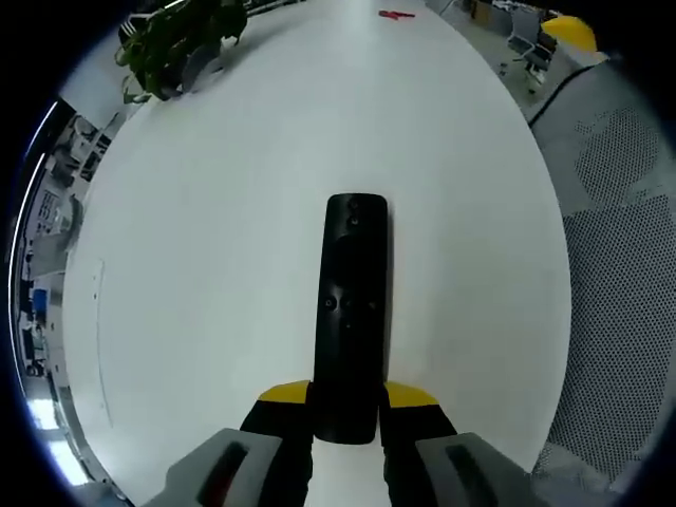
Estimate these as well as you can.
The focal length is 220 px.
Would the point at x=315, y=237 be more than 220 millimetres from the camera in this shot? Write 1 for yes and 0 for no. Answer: 0
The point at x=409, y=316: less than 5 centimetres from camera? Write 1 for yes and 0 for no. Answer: 0
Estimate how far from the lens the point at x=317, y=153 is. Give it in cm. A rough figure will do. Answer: It's about 16 centimetres away.
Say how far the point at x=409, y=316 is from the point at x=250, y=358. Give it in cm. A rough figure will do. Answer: They're about 11 centimetres apart.
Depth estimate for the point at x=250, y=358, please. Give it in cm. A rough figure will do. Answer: It's 14 centimetres away.
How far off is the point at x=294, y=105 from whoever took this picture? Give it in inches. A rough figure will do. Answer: Roughly 7 inches.
